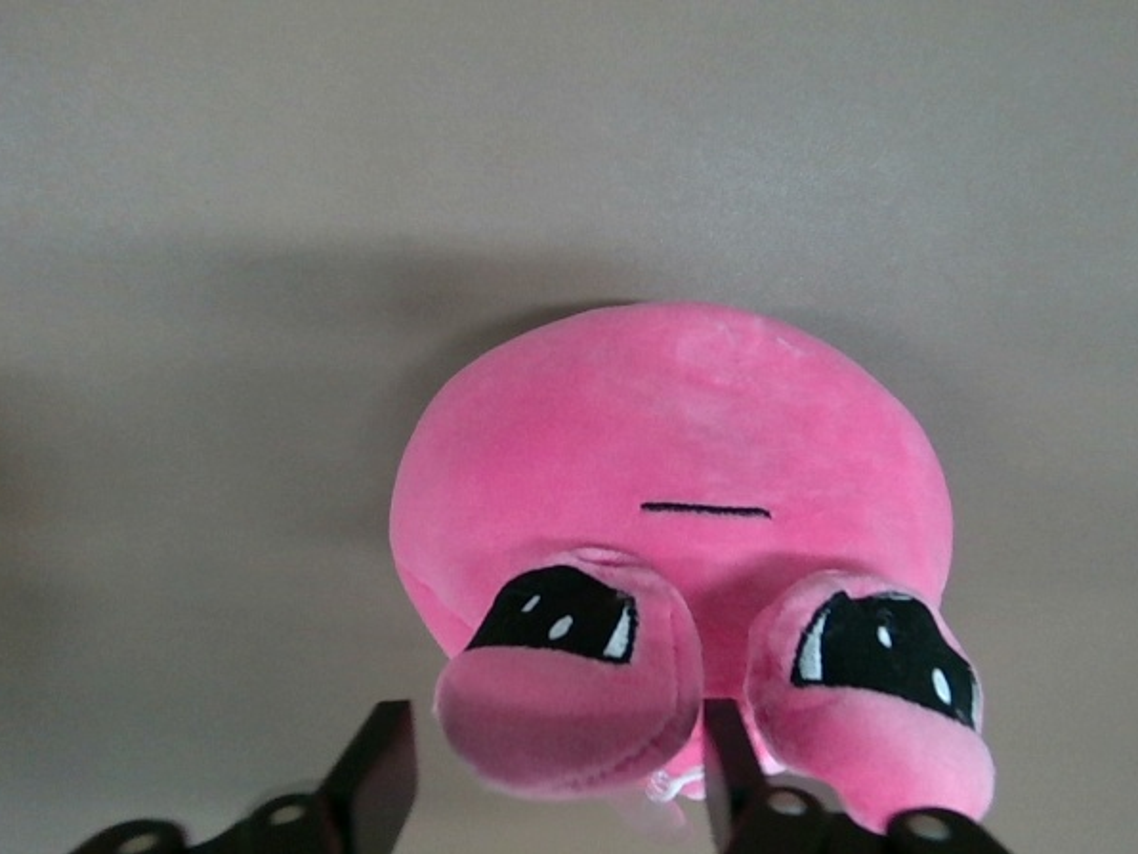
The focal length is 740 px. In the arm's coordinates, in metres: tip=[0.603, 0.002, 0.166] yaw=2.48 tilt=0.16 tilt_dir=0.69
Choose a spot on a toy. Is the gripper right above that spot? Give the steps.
Toy: pixel (667, 505)
Spot straight below the gripper: (557, 730)
Offset right in the image ≈ 0.027 m
Offset up in the image ≈ 0.036 m
Image right, in the arm's axes = (cos(yaw), sin(yaw)) = (cos(2.48), sin(2.48)) = (-0.789, 0.614)
Image up, in the arm's axes = (-sin(yaw), cos(yaw)) = (-0.614, -0.789)
Move = offset right · image right + offset up · image up = 0.027 · (-0.789, 0.614) + 0.036 · (-0.614, -0.789) = (-0.043, -0.012) m
New position = tip + move = (0.603, 0.002) + (-0.043, -0.012) = (0.560, -0.010) m
Length of the move = √((-0.043)² + (-0.012)²) = 0.045 m
Lined up (within 0.02 m)? 0.045 ≥ 0.02, so no
